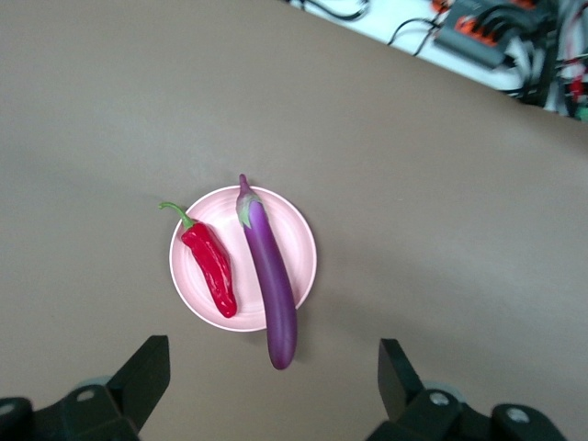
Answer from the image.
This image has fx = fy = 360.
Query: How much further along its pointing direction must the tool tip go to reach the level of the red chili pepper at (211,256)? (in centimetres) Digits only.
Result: 30.8
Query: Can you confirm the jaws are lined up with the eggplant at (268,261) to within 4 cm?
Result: yep
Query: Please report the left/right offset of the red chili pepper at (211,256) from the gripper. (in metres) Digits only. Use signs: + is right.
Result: -0.103
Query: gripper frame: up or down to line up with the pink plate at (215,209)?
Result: up
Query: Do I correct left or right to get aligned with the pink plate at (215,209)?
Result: left
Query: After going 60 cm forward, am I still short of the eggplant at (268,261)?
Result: nope
